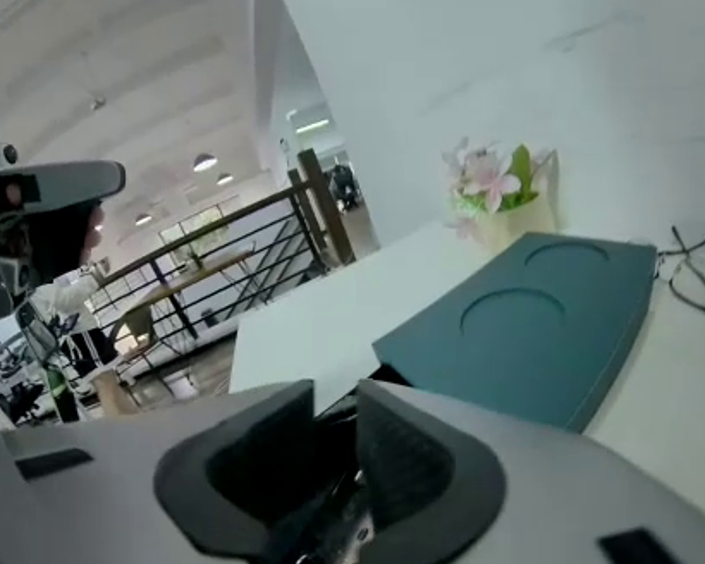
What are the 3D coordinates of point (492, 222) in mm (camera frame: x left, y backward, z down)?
(-213, -359, -86)

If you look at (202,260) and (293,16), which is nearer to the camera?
(293,16)

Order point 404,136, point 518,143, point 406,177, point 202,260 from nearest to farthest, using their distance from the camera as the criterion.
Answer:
point 518,143 < point 404,136 < point 406,177 < point 202,260

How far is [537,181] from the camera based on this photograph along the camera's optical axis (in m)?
0.37

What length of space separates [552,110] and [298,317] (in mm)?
591

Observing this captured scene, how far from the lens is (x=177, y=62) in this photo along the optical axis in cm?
266.4

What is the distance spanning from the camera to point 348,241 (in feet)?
8.55

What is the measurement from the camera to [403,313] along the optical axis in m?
0.39

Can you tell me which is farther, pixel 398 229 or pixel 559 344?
pixel 398 229

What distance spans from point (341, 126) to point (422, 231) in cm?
72.0

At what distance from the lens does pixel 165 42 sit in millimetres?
2099

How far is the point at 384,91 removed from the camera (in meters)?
0.65

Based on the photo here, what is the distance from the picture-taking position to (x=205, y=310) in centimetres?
250.6

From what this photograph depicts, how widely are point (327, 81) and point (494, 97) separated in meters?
0.84

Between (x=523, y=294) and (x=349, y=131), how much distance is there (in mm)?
1034

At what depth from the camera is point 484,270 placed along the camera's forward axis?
25.5 centimetres

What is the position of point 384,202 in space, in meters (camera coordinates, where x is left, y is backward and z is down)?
(-0.136, -1.043, -0.334)

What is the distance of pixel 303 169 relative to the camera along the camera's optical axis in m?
2.22

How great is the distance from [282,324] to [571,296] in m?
0.48

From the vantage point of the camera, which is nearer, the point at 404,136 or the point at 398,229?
the point at 404,136

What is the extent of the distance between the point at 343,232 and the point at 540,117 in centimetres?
228.7

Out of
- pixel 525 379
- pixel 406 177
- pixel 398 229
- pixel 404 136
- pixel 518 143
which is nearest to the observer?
pixel 525 379

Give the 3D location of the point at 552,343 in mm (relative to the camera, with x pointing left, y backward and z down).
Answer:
(-138, -155, 45)
